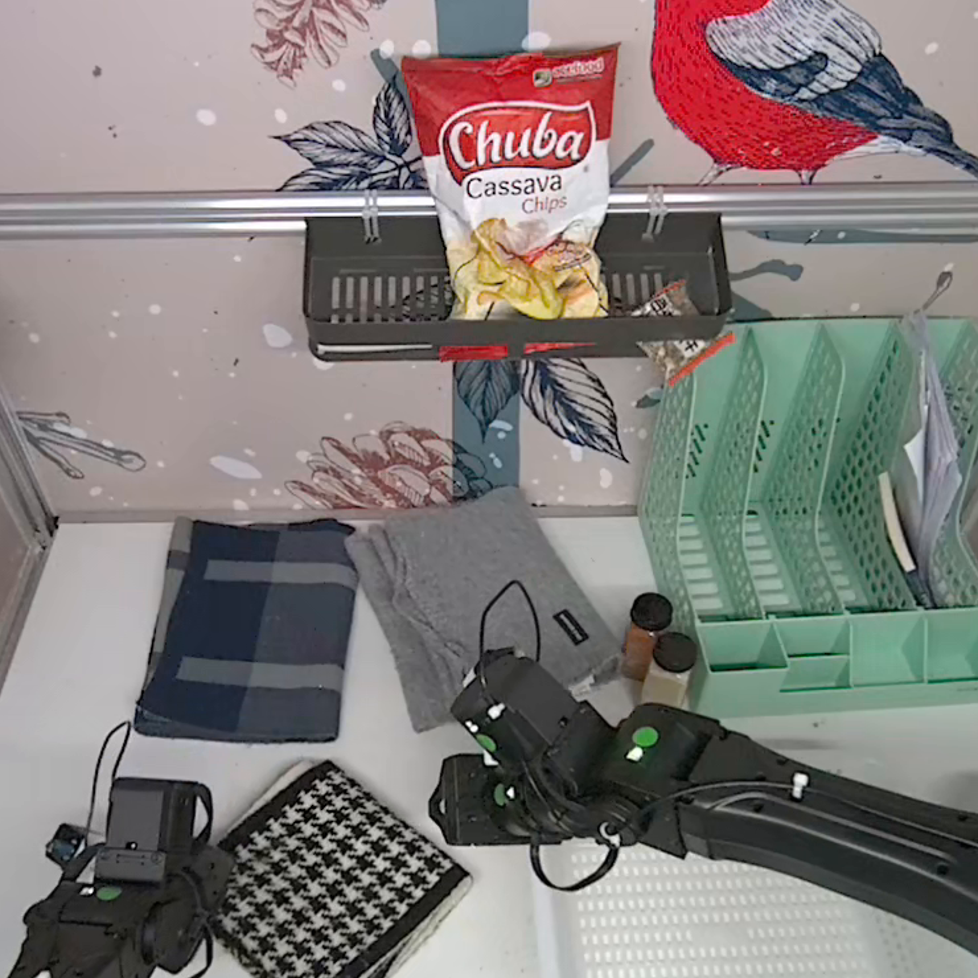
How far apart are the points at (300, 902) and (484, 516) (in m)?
0.529
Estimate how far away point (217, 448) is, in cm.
121.3
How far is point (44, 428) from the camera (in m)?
1.185
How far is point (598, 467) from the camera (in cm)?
123.7
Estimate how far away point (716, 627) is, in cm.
101.2
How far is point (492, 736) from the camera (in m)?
0.622
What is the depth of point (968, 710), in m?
1.041
